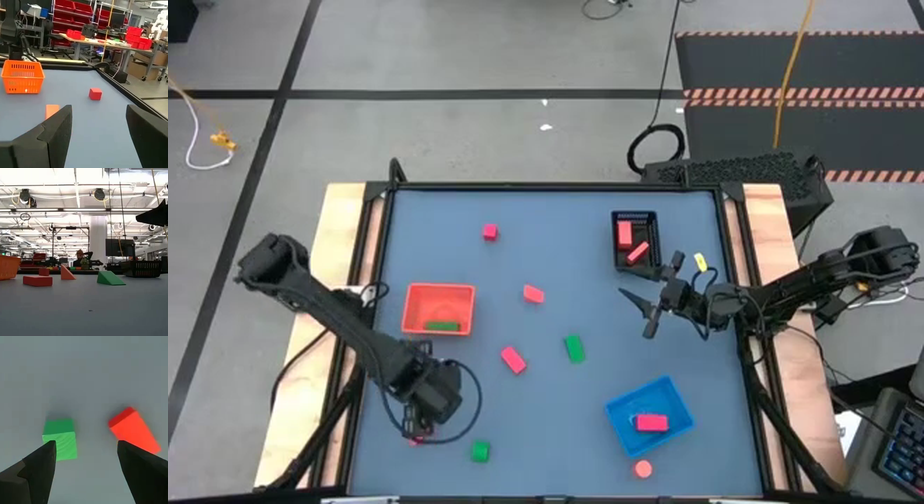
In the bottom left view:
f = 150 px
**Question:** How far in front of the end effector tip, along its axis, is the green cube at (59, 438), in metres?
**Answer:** Roughly 0.04 m ahead of the tips.

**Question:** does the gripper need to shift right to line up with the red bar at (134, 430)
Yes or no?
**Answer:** Yes.

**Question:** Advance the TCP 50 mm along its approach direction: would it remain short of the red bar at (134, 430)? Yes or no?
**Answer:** Yes.

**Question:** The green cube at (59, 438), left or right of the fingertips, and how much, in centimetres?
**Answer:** Roughly 2 cm to the left for the green cube at (59, 438).

